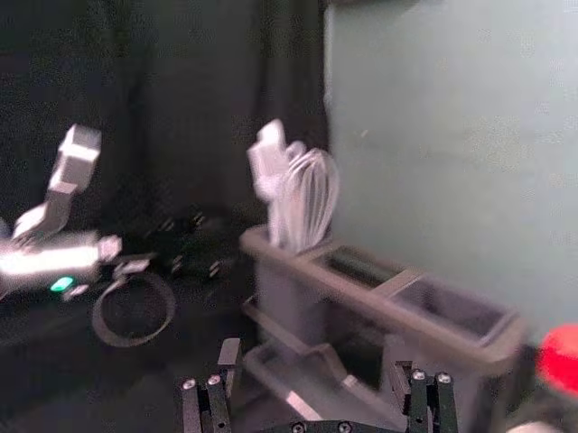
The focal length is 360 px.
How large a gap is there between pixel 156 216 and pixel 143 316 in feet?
1.393

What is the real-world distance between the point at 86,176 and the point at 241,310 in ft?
0.896

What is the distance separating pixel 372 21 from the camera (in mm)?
786

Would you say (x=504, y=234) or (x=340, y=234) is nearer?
(x=504, y=234)

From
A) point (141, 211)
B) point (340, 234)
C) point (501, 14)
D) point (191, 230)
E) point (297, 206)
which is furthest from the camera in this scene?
point (340, 234)

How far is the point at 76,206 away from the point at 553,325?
99.0 cm

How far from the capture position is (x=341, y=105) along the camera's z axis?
0.910 m

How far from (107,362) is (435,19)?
0.795m

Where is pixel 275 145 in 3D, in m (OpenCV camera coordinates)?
(-0.012, -0.065, 0.320)

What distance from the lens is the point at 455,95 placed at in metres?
0.697

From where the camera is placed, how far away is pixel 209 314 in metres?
0.485

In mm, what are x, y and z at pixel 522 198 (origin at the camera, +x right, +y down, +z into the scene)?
(436, -34, 656)

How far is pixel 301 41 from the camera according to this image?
33.36 inches

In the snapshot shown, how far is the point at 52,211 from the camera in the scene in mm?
335

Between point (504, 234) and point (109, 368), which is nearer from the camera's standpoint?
point (109, 368)

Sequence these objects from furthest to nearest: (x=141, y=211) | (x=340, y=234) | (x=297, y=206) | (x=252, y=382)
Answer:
1. (x=340, y=234)
2. (x=141, y=211)
3. (x=252, y=382)
4. (x=297, y=206)

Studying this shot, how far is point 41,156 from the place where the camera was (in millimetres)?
694

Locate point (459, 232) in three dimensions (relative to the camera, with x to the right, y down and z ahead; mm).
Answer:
(369, 32, 764)

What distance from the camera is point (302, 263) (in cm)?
29.0

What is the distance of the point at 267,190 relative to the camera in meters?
0.315

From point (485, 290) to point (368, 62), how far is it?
569mm

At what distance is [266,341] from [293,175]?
212 mm

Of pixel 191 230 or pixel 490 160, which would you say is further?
pixel 490 160
